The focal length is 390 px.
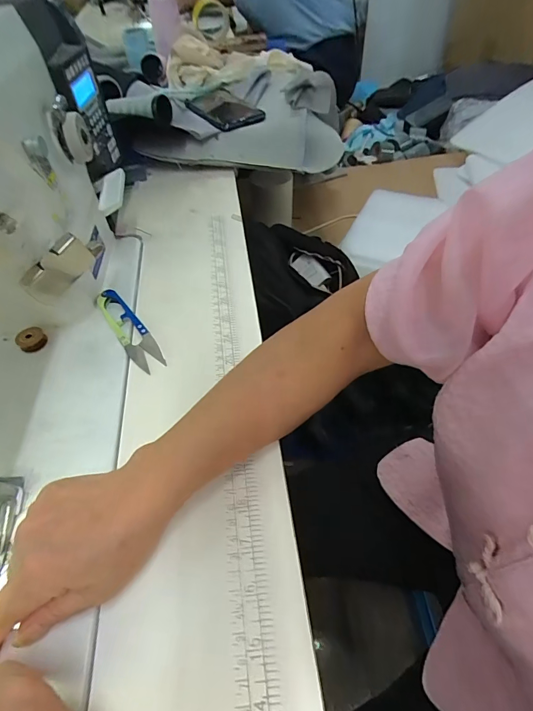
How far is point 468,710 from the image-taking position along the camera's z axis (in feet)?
1.037

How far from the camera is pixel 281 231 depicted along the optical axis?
616 millimetres

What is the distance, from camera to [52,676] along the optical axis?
0.686 feet

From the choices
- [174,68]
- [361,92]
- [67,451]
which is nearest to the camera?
[67,451]

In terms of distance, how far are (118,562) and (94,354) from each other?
204 millimetres

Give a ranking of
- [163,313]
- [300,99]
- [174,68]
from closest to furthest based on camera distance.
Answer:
[163,313] < [300,99] < [174,68]

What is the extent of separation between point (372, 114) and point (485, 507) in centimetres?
134.7

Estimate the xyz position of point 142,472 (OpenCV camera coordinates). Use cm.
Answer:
(-7.5, 7.1, 23.5)

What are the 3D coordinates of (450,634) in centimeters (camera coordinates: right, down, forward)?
(16.0, 24.3, 33.8)

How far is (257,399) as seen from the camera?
25.6 cm

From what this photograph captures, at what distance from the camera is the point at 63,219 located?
344 millimetres

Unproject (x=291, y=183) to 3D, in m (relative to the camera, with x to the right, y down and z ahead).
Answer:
(0.046, -0.321, 0.727)

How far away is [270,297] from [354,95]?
1.290 meters

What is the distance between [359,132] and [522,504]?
1.093 meters

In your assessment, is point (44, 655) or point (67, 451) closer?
point (44, 655)

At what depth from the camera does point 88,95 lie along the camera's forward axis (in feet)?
1.266

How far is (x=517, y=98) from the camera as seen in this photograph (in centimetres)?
92.7

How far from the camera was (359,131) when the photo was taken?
1.056 m

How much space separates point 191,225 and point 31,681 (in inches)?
17.44

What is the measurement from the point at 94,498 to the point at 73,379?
0.153 meters

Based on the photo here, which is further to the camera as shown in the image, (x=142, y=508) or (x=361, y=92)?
(x=361, y=92)

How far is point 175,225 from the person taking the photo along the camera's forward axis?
0.489 metres
